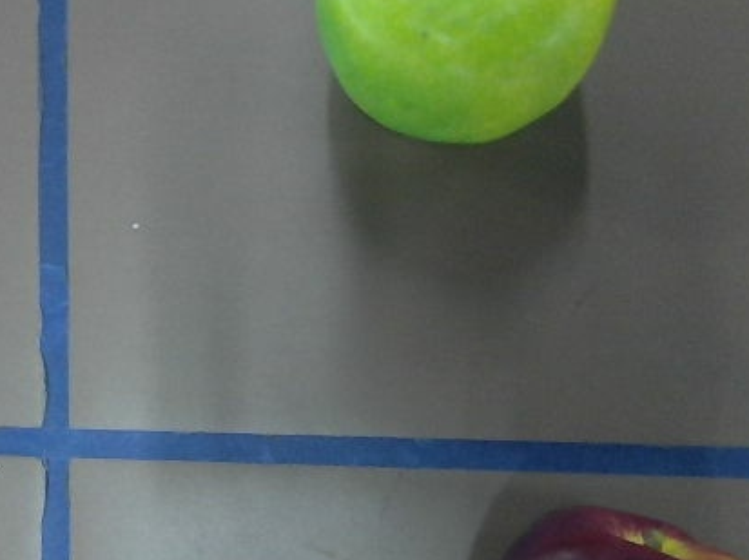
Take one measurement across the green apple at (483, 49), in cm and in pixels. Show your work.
Real size ≈ 6.9 cm
Endpoints: (325, 49), (597, 49)
Size in pixels = 597 - 325 = 272 px
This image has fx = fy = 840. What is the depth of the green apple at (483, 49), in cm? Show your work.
Depth = focal length · real size / size in pixels = 840 · 6.9 / 272 = 21.3 cm
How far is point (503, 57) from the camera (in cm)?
20.3
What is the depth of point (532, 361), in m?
0.271
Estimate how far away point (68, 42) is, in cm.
27.4
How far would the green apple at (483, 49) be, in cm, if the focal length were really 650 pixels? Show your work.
Depth = focal length · real size / size in pixels = 650 · 6.9 / 272 = 16.5 cm
